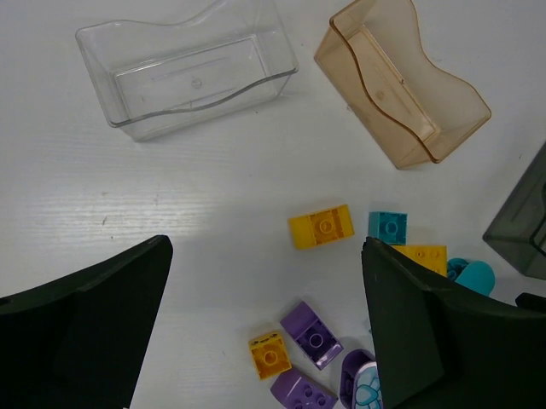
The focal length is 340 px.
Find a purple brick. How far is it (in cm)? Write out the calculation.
Pixel: (305, 328)
Opposite edges: (292, 312), (332, 359)
Size in pixels = sqrt((332 - 292)^2 + (359 - 312)^2) = 62 px
True size: about 5.8 cm
Depth = focal length * true size / size in pixels = 340 * 5.8 / 62 = 31.8 cm
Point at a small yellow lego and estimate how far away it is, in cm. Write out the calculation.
Pixel: (316, 229)
Opposite edges: (292, 235), (350, 220)
Size in pixels = sqrt((350 - 292)^2 + (235 - 220)^2) = 60 px
True size: about 5.9 cm
Depth = focal length * true size / size in pixels = 340 * 5.9 / 60 = 33.4 cm
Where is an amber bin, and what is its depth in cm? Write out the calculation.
Pixel: (420, 111)
Opposite edges: (354, 112), (427, 59)
Size in pixels = sqrt((427 - 354)^2 + (112 - 59)^2) = 90 px
True size: about 9.3 cm
Depth = focal length * true size / size in pixels = 340 * 9.3 / 90 = 35.1 cm
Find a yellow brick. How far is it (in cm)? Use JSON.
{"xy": [431, 257], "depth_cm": 32.3}
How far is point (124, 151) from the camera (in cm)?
31.2
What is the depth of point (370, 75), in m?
0.360
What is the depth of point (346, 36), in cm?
35.4
